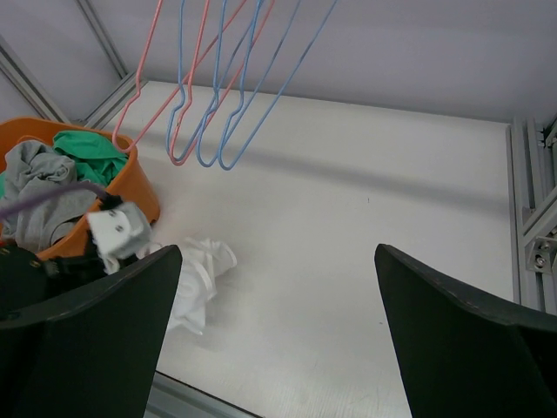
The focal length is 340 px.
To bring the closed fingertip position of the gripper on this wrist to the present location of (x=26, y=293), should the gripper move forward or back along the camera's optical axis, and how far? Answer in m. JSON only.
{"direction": "forward", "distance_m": 0.109}

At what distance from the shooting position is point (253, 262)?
0.623 metres

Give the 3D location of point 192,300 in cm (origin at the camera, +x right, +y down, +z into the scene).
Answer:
(-11.3, 11.4, 44.3)

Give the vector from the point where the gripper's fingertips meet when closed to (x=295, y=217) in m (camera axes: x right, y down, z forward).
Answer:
(0.033, -0.010, 0.521)

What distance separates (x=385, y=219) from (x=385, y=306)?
52.5cm

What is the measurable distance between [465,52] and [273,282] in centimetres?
60.3

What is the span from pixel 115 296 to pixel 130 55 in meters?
1.145

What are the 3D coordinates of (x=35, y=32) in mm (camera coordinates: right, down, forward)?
(-604, -447, 833)

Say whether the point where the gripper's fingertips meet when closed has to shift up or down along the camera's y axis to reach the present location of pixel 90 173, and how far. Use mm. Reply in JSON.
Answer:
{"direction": "up", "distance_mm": 91}

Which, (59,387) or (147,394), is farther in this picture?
(147,394)

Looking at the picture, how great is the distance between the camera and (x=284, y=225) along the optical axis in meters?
0.662

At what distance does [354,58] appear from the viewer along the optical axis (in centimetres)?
78.2

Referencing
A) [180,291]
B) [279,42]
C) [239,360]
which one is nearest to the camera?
[180,291]

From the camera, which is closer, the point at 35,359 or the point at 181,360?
the point at 35,359

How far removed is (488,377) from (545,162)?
2.549ft

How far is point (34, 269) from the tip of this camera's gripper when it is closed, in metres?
0.232

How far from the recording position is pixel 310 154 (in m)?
0.767

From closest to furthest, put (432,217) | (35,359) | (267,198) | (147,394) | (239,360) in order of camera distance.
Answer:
1. (35,359)
2. (147,394)
3. (239,360)
4. (432,217)
5. (267,198)

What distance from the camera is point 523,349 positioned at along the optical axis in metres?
0.060

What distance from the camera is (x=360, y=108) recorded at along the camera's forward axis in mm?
840

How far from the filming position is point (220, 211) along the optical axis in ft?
2.313

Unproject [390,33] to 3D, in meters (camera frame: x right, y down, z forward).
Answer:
(0.234, -0.380, 0.711)

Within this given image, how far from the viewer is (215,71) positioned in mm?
851

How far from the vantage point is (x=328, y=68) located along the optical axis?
826 mm

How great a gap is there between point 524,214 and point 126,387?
2.149 feet

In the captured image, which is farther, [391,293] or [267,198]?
[267,198]

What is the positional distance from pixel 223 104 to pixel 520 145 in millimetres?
701
